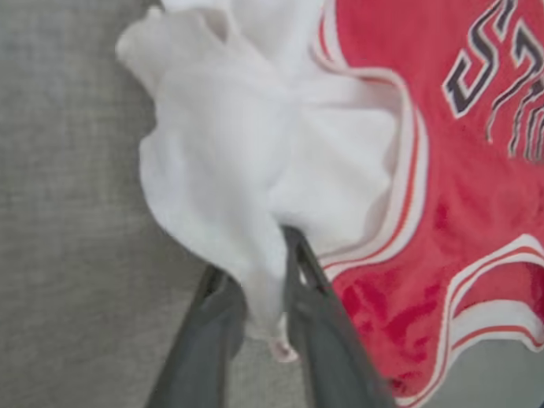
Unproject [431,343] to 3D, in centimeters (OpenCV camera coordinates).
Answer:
(6.2, 5.5, 15.6)

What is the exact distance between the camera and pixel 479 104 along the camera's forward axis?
0.185 m

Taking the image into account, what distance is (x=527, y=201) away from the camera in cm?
19.8

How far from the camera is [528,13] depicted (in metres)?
0.186

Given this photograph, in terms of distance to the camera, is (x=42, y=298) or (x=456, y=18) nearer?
(x=42, y=298)

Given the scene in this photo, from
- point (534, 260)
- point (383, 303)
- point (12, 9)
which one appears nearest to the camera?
point (12, 9)

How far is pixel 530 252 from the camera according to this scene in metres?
0.212

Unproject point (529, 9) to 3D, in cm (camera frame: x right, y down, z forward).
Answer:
(12.7, -9.6, 18.5)

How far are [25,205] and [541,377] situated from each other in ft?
1.195

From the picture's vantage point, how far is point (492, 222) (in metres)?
0.178

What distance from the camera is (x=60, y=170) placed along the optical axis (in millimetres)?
97

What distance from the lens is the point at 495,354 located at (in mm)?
252

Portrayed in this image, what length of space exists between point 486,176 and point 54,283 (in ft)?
0.563

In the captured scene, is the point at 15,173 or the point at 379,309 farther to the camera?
the point at 379,309

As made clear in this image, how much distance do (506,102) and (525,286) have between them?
0.352 feet

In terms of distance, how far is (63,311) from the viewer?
0.320 ft

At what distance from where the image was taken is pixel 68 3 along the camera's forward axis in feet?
0.318

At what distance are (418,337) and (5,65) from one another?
160 mm

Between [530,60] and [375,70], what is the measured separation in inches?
5.50

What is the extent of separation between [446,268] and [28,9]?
17.0cm

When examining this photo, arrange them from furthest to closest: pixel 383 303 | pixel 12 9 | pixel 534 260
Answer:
pixel 534 260 > pixel 383 303 > pixel 12 9

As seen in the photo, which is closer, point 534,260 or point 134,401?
point 134,401

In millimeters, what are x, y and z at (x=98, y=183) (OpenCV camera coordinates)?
(-46, -6, 101)
